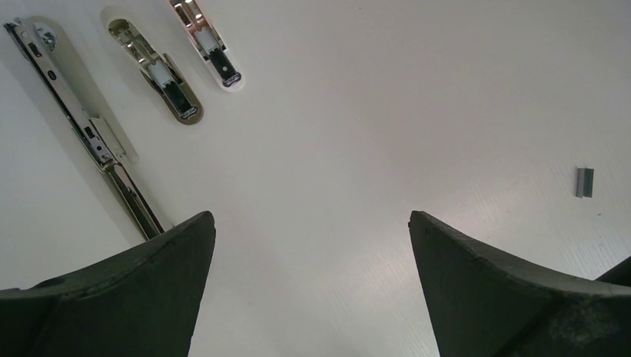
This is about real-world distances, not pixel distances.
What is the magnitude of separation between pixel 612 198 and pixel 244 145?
17.01 inches

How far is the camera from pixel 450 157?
0.36 m

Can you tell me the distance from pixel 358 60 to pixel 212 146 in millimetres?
172

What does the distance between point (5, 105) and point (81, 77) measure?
0.07 metres

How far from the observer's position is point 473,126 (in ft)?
1.19

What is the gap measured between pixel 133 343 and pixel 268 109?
0.905ft

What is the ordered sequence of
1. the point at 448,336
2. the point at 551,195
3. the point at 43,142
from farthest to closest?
the point at 551,195 → the point at 43,142 → the point at 448,336

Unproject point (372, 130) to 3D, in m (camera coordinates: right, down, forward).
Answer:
(0.060, -0.050, 0.350)

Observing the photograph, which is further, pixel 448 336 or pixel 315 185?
pixel 315 185

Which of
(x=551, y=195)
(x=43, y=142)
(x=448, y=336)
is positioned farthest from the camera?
(x=551, y=195)

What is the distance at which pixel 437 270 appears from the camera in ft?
0.38

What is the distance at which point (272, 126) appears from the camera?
1.106 feet

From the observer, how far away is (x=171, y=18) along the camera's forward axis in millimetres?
318

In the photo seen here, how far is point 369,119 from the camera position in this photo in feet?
1.14

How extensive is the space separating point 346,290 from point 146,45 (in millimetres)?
303

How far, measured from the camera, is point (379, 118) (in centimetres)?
34.9

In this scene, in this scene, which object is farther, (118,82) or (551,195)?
(551,195)

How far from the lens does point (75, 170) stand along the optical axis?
31.8 centimetres

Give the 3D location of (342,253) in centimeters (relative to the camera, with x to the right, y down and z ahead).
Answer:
(2.9, 8.0, 35.6)

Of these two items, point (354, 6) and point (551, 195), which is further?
point (551, 195)

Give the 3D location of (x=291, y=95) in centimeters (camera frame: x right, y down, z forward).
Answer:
(-2.4, -8.4, 33.7)

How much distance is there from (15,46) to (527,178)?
53.5cm

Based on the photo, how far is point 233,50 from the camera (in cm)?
32.7
